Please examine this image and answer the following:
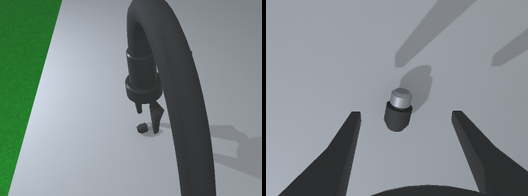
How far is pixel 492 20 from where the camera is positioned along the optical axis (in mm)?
171

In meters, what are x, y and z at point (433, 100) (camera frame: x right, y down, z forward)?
(0.033, 0.002, 0.199)

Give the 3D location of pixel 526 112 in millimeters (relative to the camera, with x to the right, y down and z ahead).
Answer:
(121, 14, 207)

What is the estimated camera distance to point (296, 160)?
22.5 cm

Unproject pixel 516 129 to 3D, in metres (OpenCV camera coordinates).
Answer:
(0.116, 0.031, 0.215)

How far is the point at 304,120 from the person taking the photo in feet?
0.673

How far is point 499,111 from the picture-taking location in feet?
0.676

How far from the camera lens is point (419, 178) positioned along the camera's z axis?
0.240 meters

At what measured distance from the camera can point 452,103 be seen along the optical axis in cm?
20.1

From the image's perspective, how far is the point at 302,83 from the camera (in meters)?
0.189

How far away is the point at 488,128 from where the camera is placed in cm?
21.4

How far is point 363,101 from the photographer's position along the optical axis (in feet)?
0.649
